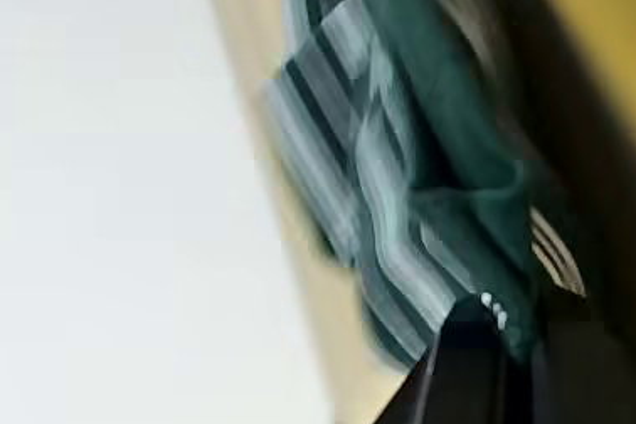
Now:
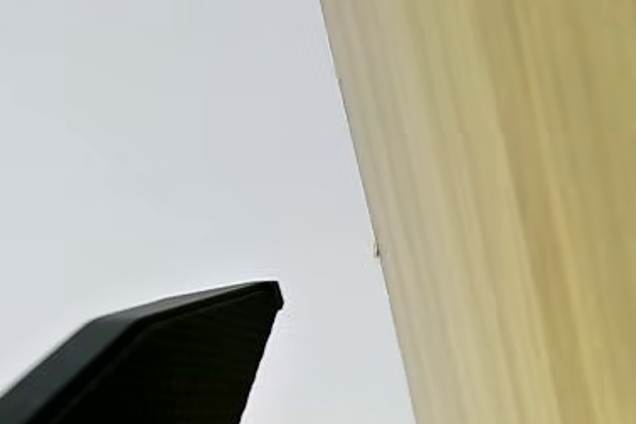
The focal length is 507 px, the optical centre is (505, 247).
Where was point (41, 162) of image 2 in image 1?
[45, 369]
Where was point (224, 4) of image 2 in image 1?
[212, 215]
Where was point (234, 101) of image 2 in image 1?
[221, 291]
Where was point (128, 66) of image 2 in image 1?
[129, 276]
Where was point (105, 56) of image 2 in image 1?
[108, 270]
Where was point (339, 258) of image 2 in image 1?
[319, 418]
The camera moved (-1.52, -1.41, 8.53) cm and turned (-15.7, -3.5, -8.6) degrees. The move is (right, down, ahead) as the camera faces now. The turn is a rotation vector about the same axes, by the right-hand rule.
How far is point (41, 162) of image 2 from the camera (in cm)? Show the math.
In image 1: (45, 369)
Lens distortion: small
Without the rotation = (45, 369) rotated by (15.7, 3.5, 8.6) degrees = (100, 162)
Shift in x = 100 − 41 = 59 px
Pixels from centre = 100 − 505 = -405 px
Depth = (focal length × move right − pixels from centre × move ahead) ÷ shift = (507 × (-1.52) − (-405) × 8.53) ÷ 59 = (-770.64 − (-3454.65)) ÷ 59 = 2684.01 ÷ 59 = 45.5 cm
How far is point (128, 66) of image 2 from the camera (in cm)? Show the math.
In image 1: (129, 276)
Lens distortion: small
Without the rotation = (129, 276) rotated by (15.7, 3.5, 8.6) degrees = (173, 83)
Shift in x = 173 − 128 = 45 px
Pixels from centre = 173 − 505 = -332 px
Depth = (focal length × move right − pixels from centre × move ahead) ÷ shift = (507 × (-1.52) − (-332) × 8.53) ÷ 45 = (-770.64 − (-2831.96)) ÷ 45 = 2061.32 ÷ 45 = 45.8 cm
